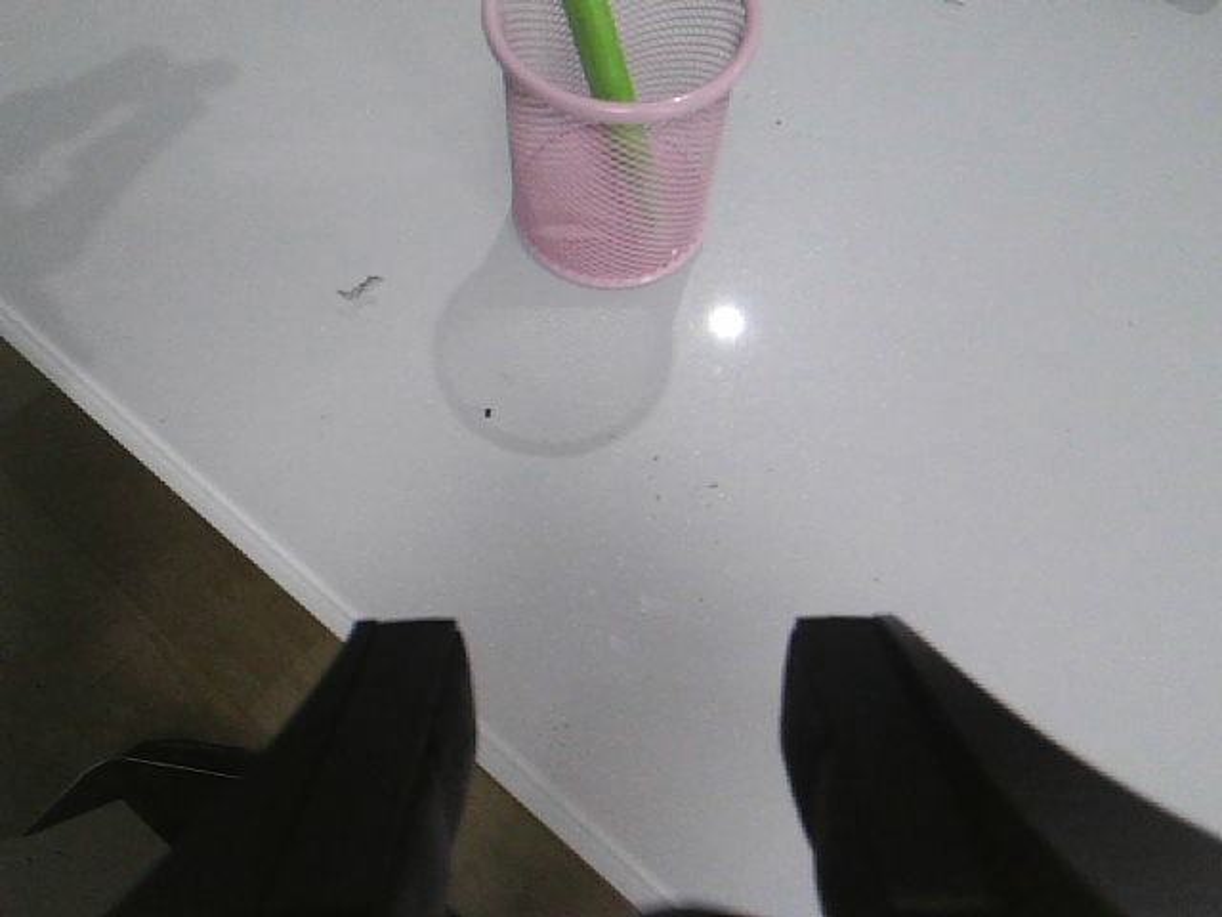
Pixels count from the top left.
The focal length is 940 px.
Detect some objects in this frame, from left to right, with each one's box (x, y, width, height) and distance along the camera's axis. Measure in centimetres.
- pink mesh pen holder: [483, 0, 275, 287]; 32.7 cm
- green pen: [563, 0, 94, 225]; 31.8 cm

